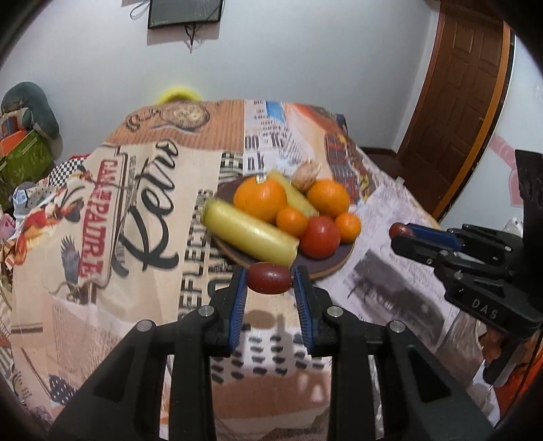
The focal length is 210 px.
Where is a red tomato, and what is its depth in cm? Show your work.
Position in the image: (319, 242)
Endpoints: (313, 258), (329, 217)
Size in the image = √((329 - 313)² + (258 - 217)²) = 44 px
True size ≈ 4.9 cm
Distance from the camera = focal length × true size / size in the image = 210 × 4.9 / 44 = 23.4 cm
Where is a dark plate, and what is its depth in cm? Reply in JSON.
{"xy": [319, 268], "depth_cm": 22.1}
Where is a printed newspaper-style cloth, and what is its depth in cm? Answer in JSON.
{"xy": [121, 248], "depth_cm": 19.9}
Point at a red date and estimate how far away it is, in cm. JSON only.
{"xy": [266, 277], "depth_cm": 10.8}
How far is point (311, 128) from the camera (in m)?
0.48
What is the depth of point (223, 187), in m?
0.28
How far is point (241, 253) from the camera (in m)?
0.21
